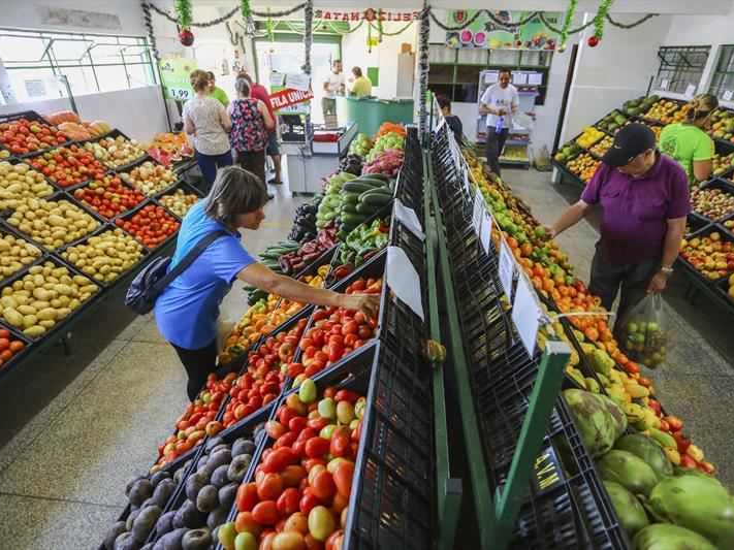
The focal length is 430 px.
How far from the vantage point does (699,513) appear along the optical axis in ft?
3.42

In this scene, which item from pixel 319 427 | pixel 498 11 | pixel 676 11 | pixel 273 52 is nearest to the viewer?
pixel 319 427

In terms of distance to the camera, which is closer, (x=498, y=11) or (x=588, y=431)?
(x=588, y=431)

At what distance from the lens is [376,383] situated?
1314 millimetres

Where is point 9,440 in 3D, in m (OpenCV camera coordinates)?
(-2.40, 1.11, 3.00)

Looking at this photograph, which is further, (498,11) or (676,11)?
(498,11)

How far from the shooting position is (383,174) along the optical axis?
13.2ft

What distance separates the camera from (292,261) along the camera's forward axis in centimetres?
344

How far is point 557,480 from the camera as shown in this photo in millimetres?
1124

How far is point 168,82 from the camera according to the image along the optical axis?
7.13m

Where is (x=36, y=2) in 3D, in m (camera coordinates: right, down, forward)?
(-4.68, -3.87, 6.31)

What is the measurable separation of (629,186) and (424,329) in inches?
74.8

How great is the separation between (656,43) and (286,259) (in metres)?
10.1

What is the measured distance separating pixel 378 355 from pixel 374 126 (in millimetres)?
10512

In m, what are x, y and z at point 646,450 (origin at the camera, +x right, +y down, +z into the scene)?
(0.88, 0.55, 1.34)

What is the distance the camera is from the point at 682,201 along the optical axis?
2650 millimetres

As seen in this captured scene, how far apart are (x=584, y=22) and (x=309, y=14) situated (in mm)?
5876

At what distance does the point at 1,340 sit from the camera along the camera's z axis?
10.0 feet

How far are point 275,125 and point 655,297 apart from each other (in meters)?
5.89

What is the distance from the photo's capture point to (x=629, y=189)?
278 centimetres

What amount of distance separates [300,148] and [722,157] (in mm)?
6212

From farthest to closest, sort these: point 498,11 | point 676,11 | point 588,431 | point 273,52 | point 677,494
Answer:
point 273,52 > point 498,11 > point 676,11 > point 588,431 > point 677,494

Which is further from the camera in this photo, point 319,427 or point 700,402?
point 700,402
